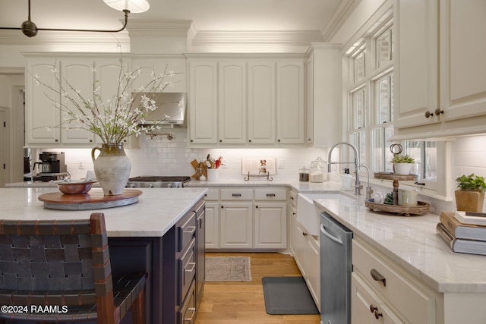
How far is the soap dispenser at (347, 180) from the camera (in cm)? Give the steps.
Endpoints: (347, 167), (347, 190)
Actual size ≈ 22.7 cm
Size in the image = 190 - 167 = 23 px
Focal length ≈ 290 px
Depth = focal length · actual size / size in the image = 290 · 22.7 / 23 = 286.2 cm
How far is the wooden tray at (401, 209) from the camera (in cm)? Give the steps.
Endpoints: (367, 208), (430, 208)
Actual size ≈ 36.6 cm
Size in the image = 430 - 367 = 63 px
Depth = focal length · actual size / size in the image = 290 · 36.6 / 63 = 168.5 cm
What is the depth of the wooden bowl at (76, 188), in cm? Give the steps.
Endpoints: (57, 184), (95, 182)
Actual size ≈ 24.2 cm
Size in the image = √((95 - 57)² + (184 - 182)²) = 38 px
Depth = focal length · actual size / size in the image = 290 · 24.2 / 38 = 184.7 cm
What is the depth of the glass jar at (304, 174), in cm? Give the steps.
Endpoints: (304, 166), (304, 181)
Actual size ≈ 20.9 cm
Size in the image = 181 - 166 = 15 px
Depth = focal length · actual size / size in the image = 290 · 20.9 / 15 = 404.1 cm
